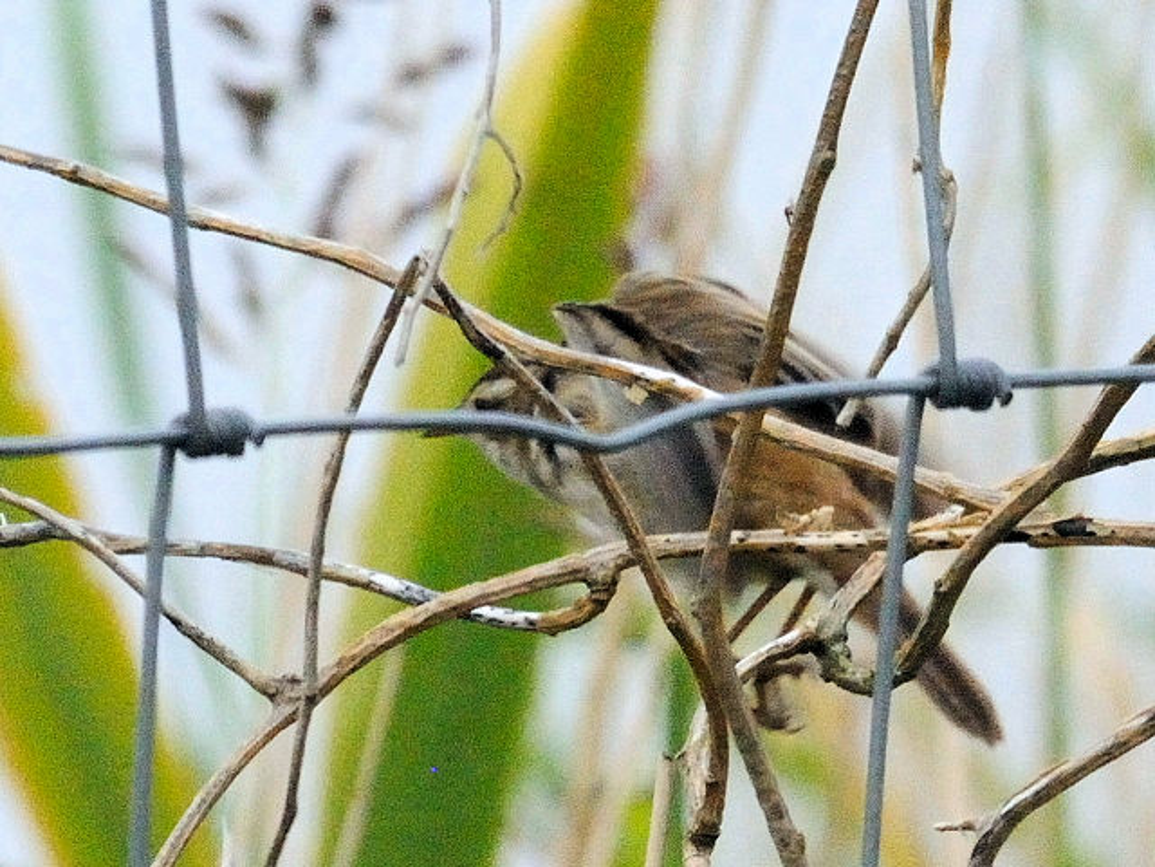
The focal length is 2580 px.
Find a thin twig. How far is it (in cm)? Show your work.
Position in the image: (632, 542)
Edge pixels: (448, 288), (719, 824)
Span in the image = sqrt((719 - 448)**2 + (824 - 288)**2) = 601 px
True span ~ 13.0 cm
Distance = focal length * true span / span in the image = 2580 * 13.0 / 601 = 55.8 cm
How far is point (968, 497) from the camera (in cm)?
61.9
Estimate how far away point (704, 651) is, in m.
0.56
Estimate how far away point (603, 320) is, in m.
0.82
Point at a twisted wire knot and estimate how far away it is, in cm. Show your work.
Position in the image: (219, 432)
Edge pixels: (177, 445), (262, 432)
Span in the image = sqrt((262 - 177)**2 + (445 - 432)**2) = 86 px
True span ~ 1.6 cm
Distance = focal length * true span / span in the image = 2580 * 1.6 / 86 = 48.0 cm
